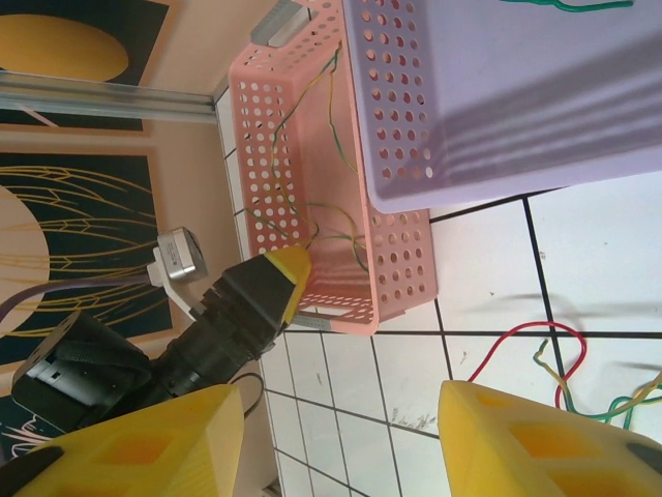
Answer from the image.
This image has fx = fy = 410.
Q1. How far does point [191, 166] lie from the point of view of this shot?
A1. About 75.7 centimetres.

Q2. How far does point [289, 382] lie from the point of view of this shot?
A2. About 61.2 centimetres.

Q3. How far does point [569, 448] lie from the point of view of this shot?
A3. About 6.7 centimetres.

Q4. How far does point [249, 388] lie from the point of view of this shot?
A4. About 72.8 centimetres.

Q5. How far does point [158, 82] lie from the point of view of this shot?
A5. About 68.8 centimetres.

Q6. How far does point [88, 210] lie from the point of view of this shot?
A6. About 65.3 centimetres.

